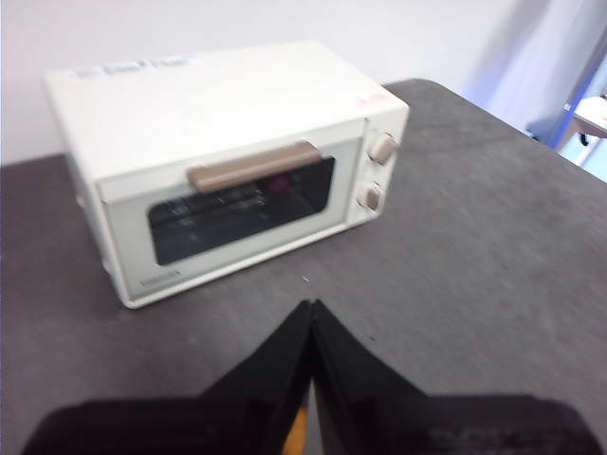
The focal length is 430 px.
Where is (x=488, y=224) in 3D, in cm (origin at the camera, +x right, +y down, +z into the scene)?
(28.5, -0.6, 69.0)

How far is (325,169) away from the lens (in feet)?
1.669

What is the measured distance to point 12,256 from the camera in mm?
543

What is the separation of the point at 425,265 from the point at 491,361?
0.153 m

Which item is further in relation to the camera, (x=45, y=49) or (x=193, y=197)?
(x=45, y=49)

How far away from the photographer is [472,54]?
45.58 inches

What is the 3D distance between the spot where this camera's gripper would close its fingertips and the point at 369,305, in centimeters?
43.4

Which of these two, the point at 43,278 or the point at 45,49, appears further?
the point at 45,49

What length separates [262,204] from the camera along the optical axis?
1.609ft

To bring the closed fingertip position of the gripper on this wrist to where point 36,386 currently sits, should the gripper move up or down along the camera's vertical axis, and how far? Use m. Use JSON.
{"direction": "down", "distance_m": 0.128}

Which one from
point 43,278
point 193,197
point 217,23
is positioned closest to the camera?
point 193,197

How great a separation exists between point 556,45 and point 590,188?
2.720 ft

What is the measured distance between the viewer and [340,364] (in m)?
0.090

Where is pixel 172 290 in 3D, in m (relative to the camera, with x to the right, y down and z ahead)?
(-0.158, 0.072, 0.494)

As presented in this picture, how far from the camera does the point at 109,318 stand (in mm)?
493

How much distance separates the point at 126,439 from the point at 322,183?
0.480m

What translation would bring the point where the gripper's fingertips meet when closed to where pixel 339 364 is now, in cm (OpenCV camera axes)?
(0.5, -0.1, -3.3)

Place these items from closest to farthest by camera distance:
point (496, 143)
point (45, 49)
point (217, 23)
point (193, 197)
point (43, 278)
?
1. point (193, 197)
2. point (43, 278)
3. point (45, 49)
4. point (217, 23)
5. point (496, 143)

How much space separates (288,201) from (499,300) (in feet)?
1.020

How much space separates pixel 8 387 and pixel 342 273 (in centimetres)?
38.8

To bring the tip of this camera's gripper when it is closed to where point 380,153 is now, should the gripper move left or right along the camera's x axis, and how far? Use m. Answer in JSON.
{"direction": "right", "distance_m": 0.085}

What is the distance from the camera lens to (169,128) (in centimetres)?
41.9

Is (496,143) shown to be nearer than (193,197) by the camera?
No

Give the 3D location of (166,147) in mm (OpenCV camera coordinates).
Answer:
(-132, -74, 395)

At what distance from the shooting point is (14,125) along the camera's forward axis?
638 mm

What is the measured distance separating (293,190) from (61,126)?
0.802ft

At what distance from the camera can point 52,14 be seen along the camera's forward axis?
57.9 centimetres
